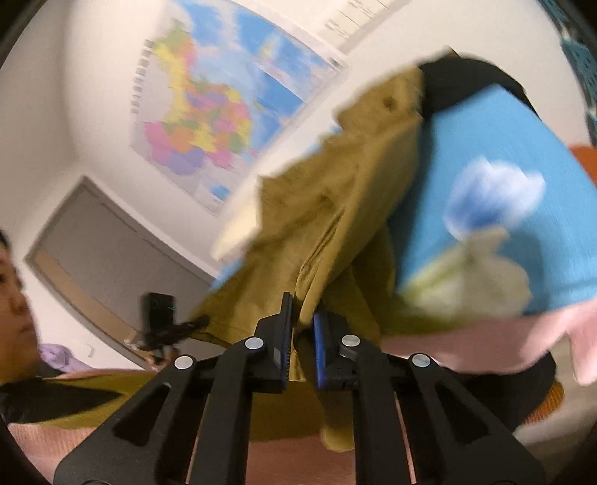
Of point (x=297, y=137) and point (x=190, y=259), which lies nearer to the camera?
point (x=297, y=137)
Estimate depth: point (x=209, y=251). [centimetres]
158.2
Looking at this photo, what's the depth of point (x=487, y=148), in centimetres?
16.6
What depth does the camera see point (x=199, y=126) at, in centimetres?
71.1
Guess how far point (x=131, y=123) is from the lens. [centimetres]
77.2
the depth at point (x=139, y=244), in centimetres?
154.6
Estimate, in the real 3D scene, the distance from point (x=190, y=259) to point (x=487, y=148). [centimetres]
193.9
